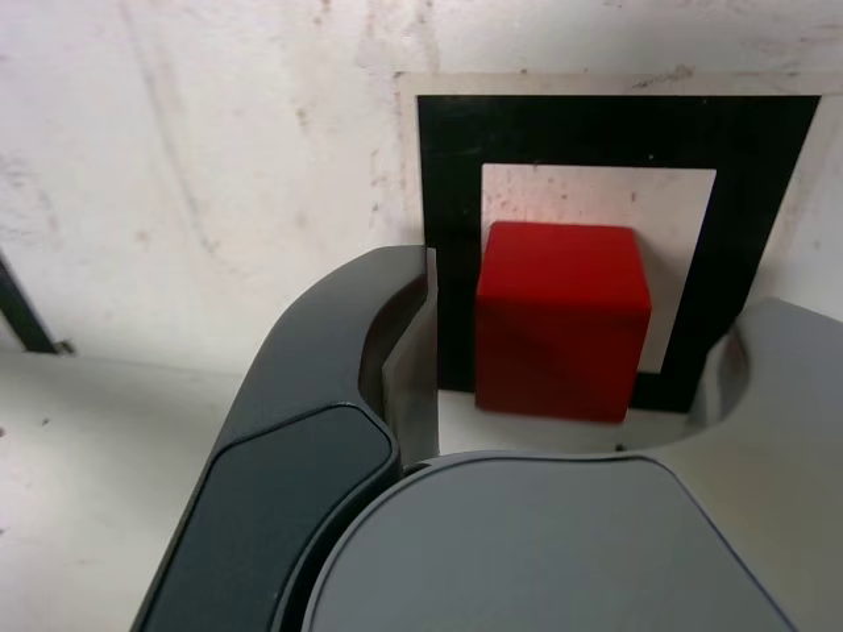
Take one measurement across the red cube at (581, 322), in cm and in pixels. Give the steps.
True size ~ 4.0 cm
Edges: (476, 314), (646, 327)
Size in the image = sqrt((646 - 476)**2 + (327 - 314)**2) = 170 px
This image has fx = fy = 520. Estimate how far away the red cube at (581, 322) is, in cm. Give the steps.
Depth = focal length * true size / size in the image = 520 * 4.0 / 170 = 12.2 cm
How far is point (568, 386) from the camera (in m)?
0.129
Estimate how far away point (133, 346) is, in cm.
21.9
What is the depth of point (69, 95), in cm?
15.6
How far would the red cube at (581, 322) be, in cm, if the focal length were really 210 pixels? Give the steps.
Depth = focal length * true size / size in the image = 210 * 4.0 / 170 = 4.9 cm
